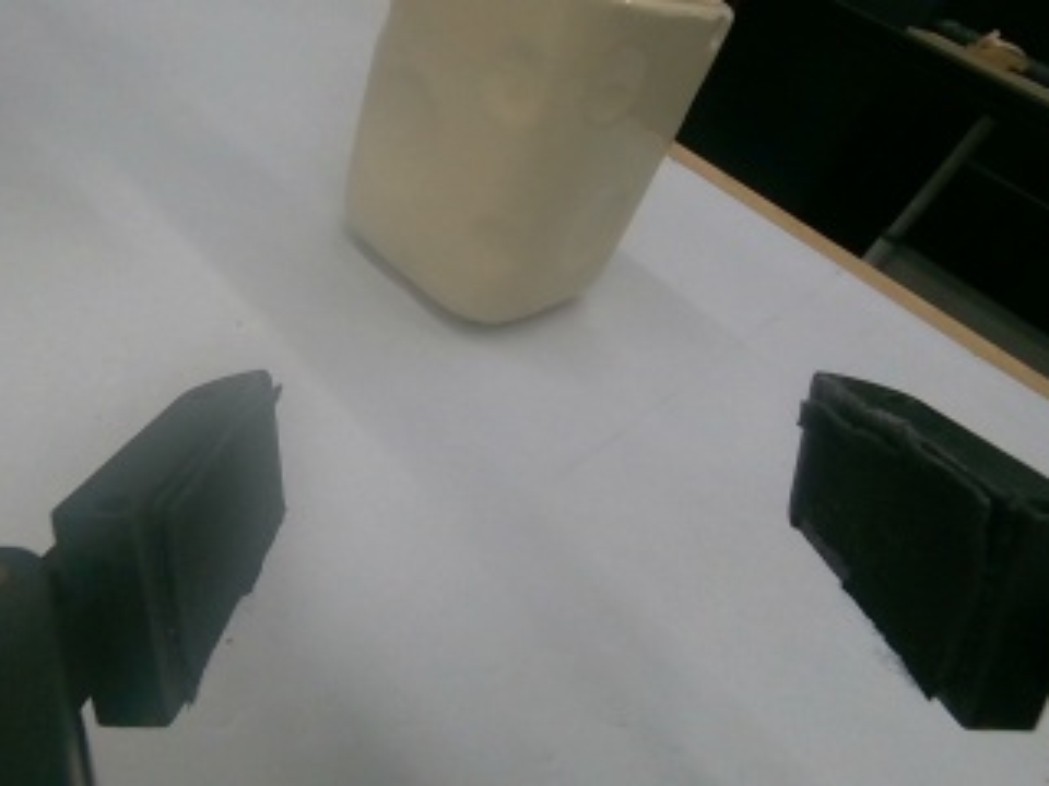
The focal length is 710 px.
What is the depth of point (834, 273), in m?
0.390
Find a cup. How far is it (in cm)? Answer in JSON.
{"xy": [526, 149], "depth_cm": 19.2}
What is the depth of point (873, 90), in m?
1.397
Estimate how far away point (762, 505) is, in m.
0.224
